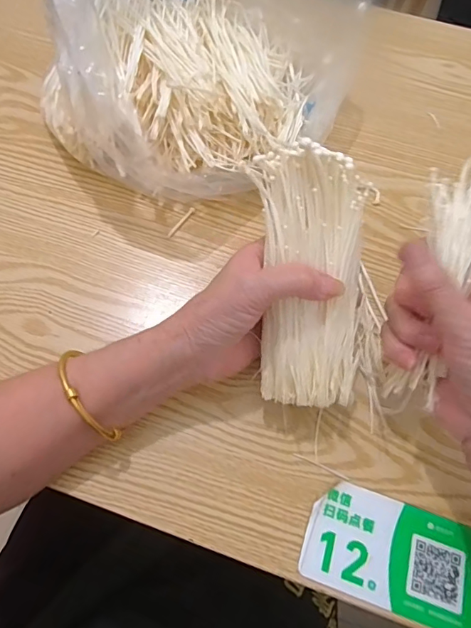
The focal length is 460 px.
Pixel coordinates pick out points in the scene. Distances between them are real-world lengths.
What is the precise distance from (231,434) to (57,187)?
0.847 ft

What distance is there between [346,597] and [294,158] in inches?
10.44

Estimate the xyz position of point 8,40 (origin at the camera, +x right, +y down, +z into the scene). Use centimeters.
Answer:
(-24.4, -29.4, 46.3)

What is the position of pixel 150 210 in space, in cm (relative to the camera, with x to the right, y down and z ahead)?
(-7.4, -9.1, 39.4)

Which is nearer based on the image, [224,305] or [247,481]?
[224,305]

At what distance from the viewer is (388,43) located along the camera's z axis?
1.576ft

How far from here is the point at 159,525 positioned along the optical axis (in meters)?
0.305

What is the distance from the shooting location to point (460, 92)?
0.474m

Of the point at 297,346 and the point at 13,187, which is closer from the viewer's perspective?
the point at 297,346

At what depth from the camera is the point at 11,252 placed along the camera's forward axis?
1.238 ft

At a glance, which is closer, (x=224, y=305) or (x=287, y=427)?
(x=224, y=305)

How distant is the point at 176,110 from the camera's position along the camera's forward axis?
357 millimetres

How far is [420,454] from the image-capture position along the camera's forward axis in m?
0.332

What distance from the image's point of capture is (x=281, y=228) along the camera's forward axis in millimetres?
284

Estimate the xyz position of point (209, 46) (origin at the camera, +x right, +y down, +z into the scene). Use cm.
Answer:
(-2.2, -22.8, 37.0)

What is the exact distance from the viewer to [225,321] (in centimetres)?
27.6

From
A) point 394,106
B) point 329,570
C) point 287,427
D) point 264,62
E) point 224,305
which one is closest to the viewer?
point 224,305

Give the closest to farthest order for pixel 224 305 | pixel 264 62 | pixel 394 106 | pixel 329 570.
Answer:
pixel 224 305 < pixel 329 570 < pixel 264 62 < pixel 394 106

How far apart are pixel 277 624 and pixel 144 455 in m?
0.269

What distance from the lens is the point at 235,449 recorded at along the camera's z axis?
32.7 cm

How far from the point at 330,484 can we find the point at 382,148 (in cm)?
31.3

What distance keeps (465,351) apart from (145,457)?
206mm

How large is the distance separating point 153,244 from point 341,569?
0.876 ft
